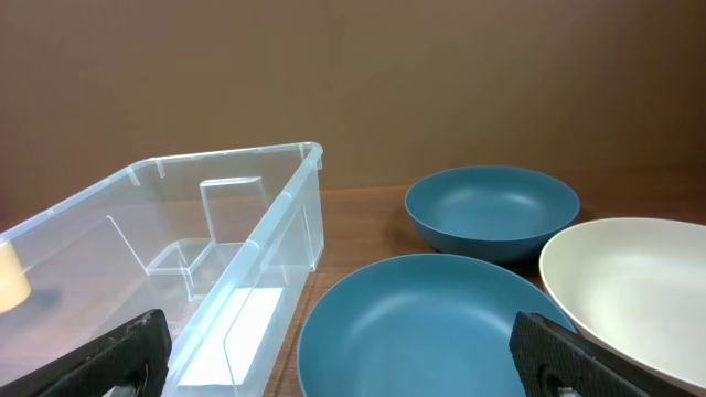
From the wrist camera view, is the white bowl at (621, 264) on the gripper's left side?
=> No
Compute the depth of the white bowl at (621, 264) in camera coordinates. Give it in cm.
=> ~35.2 centimetres
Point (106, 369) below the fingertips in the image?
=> Yes
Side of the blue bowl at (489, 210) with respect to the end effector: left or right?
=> Right
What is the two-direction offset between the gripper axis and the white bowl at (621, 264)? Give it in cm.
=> Right: 26.8 centimetres / down: 13.5 centimetres
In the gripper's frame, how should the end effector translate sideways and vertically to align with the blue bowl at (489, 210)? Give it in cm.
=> Right: 19.1 centimetres / down: 15.1 centimetres
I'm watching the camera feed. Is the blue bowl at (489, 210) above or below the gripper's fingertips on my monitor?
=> Above
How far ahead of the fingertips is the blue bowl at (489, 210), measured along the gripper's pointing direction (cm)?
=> ~37.4 centimetres
